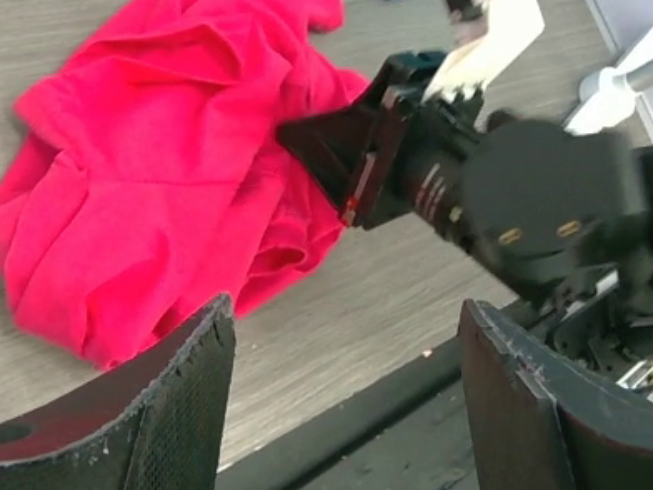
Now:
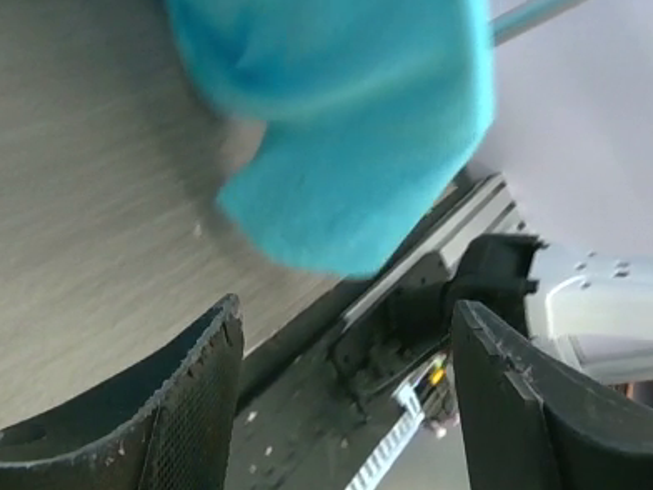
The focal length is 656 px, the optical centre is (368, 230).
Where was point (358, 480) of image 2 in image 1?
hidden
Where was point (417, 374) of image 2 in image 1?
[636, 374]
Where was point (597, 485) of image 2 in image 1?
on the gripper
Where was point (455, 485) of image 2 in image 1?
out of view
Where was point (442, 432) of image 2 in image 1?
hidden
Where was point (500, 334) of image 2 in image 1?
on the gripper
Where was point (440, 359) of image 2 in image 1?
out of view
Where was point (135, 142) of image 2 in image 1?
hidden
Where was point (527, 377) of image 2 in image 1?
on the gripper
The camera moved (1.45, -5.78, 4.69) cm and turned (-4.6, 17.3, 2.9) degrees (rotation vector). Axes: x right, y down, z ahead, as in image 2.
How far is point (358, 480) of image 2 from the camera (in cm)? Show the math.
Same point in image 1: hidden, so can't triangulate
Depth by eye ≈ 52.3 cm
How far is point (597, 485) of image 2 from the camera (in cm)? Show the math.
Same point in image 1: it moves with the camera, so can't triangulate
Depth by eye ≈ 6.3 cm
